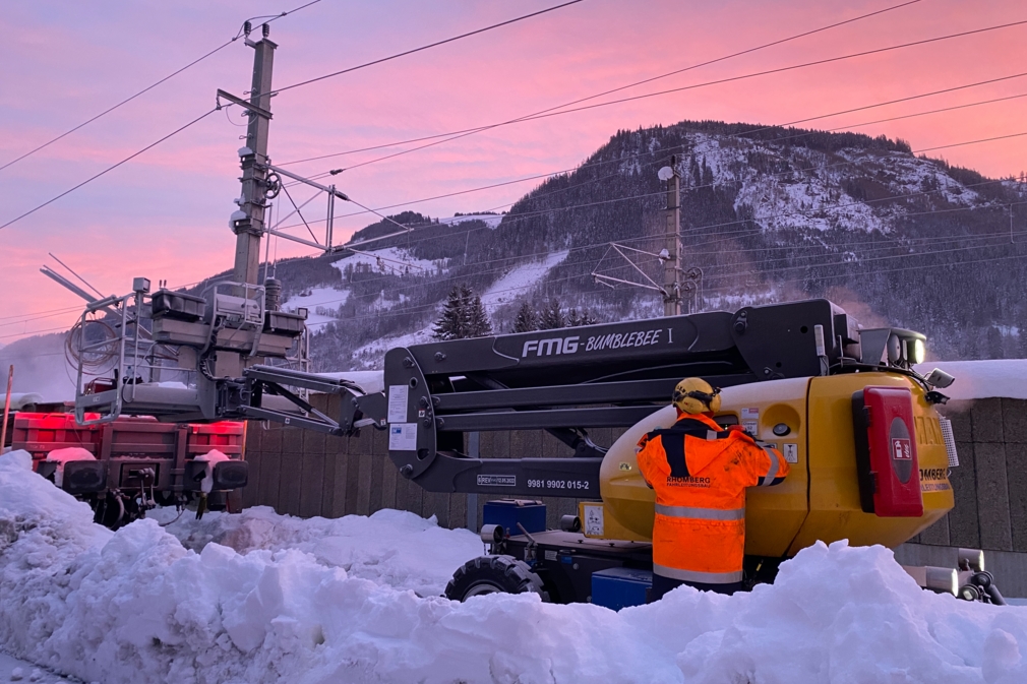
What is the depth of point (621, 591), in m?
4.836
